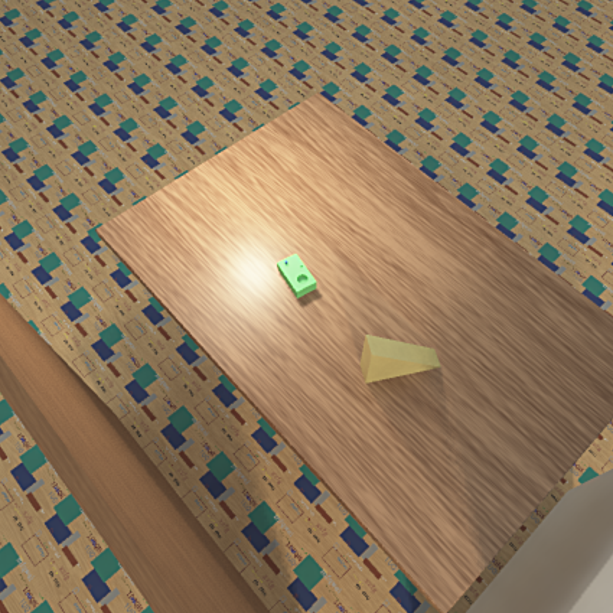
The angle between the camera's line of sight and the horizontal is 60 deg.
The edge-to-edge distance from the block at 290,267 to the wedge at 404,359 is 20 centimetres.
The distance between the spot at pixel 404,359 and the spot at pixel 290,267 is 33 centimetres.
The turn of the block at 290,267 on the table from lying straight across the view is 59 deg.
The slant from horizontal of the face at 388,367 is 90 deg.
